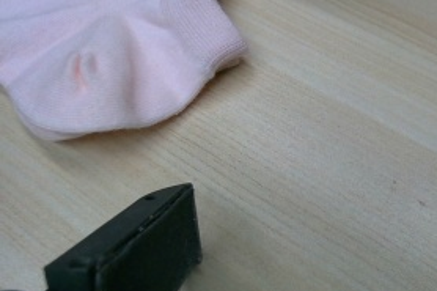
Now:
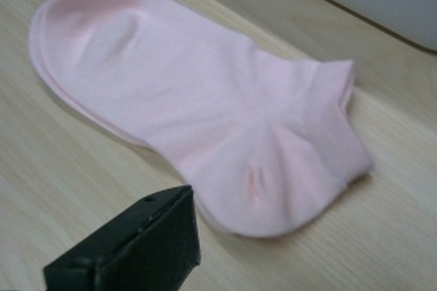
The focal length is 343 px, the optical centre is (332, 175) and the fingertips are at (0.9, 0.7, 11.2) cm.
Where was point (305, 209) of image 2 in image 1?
[161, 104]
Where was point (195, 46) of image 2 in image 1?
out of view
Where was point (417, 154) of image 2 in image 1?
[308, 38]
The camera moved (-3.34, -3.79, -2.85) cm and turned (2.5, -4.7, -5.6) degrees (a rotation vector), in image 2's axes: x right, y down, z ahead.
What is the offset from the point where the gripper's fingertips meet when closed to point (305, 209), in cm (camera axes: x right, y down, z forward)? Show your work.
Match in image 1: (161, 104)
Lens distortion: small
With the camera's turn undone = (161, 104) rotated by (-2.5, 4.7, 5.6) degrees = (203, 107)
Parallax in x = 203 − 305 = -102 px
Pixels from centre = 203 − 332 = -129 px
Depth = (focal length × move right − pixels from centre × move ahead) / parallax = (343 × (-3.34) − (-129) × (-2.85)) / (-102) = (-1145.62 − 367.65) / (-102) = -1513.27 / (-102) = 14.8 cm
Right of the camera = (x − centre x) × depth / focal length = (305 − 332) × 14.8 / 343 = -1.2 cm
Down from the camera = (y − centre y) × depth / focal length = (209 − 175) × 14.8 / 343 = 1.5 cm
Offset = (right, down, depth) − fingertips = (-1.2, 1.5, 14.8) − (0.9, 0.7, 11.2) = (-2.1, 0.8, 3.6) cm
Between the fingers? no
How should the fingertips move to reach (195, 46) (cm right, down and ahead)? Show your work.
Match in image 1: out of view, so can't triangulate
Depth by eye ≈ 19.7 cm
Right of the camera = (x − centre x) × depth / focal length = (195 − 332) × 19.7 / 343 = -7.9 cm
Down from the camera = (y − centre y) × depth / focal length = (46 − 175) × 19.7 / 343 = -7.4 cm
Offset = (right, down, depth) − fingertips = (-7.9, -7.4, 19.7) − (0.9, 0.7, 11.2) = (-8.8, -8.1, 8.5) cm
Between the fingers? no
